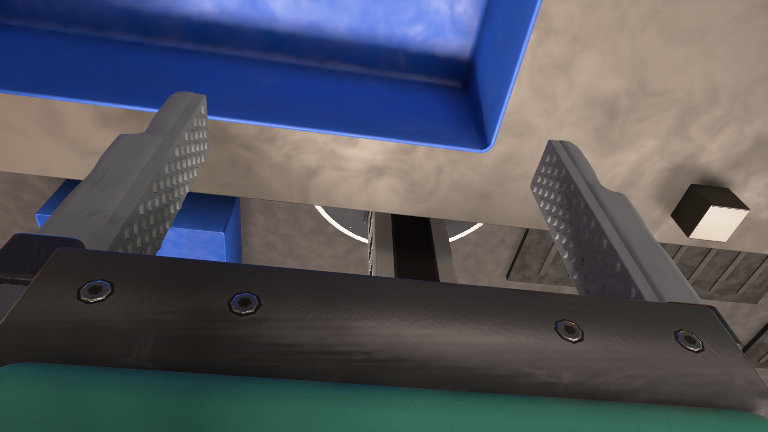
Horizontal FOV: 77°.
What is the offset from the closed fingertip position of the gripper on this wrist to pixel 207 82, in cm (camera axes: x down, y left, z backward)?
(-8.9, 14.8, -25.0)

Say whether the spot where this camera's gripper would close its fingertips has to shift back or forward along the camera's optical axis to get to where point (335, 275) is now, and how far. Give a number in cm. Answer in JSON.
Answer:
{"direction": "back", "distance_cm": 8.4}

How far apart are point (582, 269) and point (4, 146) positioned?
61.6 cm

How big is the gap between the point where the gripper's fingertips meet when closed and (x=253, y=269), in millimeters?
94

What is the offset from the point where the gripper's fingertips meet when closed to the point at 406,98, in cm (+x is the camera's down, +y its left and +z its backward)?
(-8.5, -2.2, -28.8)

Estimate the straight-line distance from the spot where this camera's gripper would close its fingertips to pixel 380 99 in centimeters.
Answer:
28.9

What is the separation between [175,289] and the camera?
2.82 inches

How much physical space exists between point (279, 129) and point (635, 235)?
447mm

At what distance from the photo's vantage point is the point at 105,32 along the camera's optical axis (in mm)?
453

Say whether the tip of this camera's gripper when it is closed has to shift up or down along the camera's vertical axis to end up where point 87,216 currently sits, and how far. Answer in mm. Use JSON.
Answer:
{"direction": "down", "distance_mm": 24}

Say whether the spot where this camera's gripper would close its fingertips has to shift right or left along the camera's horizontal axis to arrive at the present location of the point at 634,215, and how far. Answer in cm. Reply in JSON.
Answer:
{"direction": "right", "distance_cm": 6.9}

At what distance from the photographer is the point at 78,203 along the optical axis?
0.10 meters

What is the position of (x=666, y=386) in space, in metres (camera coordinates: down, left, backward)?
(0.025, -0.041, -0.072)

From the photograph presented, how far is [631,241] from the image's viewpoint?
0.12m

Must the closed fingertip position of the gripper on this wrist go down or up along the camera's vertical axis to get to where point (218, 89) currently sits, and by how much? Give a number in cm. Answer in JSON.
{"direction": "up", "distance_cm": 8.1}

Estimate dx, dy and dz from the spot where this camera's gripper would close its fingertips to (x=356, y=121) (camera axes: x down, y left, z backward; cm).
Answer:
(-5.3, 2.1, -23.6)

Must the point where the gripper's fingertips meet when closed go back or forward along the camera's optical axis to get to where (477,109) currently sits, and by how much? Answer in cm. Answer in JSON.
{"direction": "forward", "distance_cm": 27.5}

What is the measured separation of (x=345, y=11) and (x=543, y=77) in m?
0.21

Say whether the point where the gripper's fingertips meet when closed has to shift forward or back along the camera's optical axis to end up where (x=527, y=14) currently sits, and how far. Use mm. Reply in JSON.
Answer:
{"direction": "forward", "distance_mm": 177}

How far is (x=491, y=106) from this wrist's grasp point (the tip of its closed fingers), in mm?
260
